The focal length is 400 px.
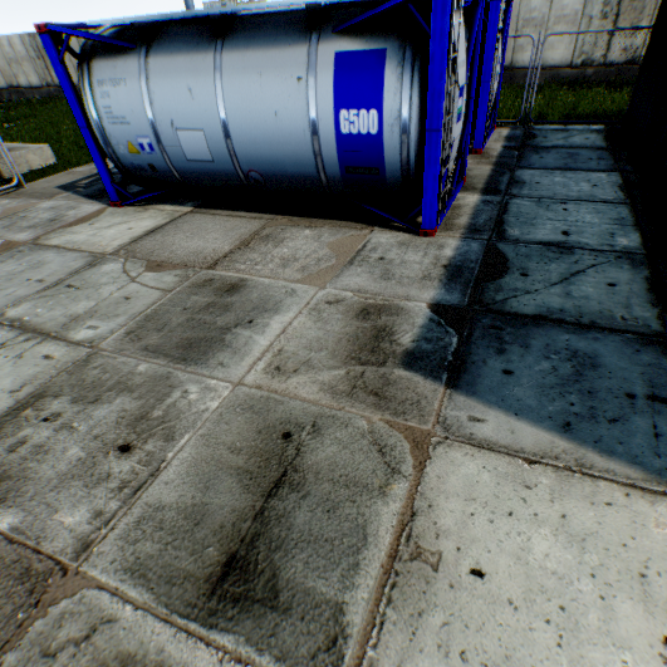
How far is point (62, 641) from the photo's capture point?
2325mm

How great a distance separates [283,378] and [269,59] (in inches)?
195

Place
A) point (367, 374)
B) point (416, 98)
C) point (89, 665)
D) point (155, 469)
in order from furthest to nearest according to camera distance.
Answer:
point (416, 98)
point (367, 374)
point (155, 469)
point (89, 665)

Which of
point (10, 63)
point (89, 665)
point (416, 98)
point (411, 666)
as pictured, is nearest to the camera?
point (411, 666)

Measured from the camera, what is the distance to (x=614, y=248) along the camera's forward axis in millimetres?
5606

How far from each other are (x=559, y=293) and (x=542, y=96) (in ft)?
42.4

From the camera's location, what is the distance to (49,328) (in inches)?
205

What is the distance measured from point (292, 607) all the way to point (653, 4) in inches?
898

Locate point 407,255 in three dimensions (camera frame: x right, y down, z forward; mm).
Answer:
(1109, -1130, 5972)

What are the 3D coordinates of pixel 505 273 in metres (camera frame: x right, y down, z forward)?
(2.30, -0.79, 5.31)

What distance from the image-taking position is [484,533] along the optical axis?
8.42 ft

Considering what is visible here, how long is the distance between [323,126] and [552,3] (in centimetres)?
1708

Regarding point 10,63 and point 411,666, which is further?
point 10,63

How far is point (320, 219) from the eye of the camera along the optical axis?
7.45 meters

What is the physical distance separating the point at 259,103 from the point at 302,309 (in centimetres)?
358

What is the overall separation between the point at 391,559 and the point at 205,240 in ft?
19.9

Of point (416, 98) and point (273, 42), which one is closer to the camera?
point (416, 98)

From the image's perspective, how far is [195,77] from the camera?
673 centimetres

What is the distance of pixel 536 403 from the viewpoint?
3.43 meters

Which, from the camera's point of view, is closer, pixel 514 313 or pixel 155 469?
pixel 155 469

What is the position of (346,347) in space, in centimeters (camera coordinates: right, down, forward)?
(15, 16, 433)

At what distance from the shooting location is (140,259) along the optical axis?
263 inches

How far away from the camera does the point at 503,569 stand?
2.37 meters
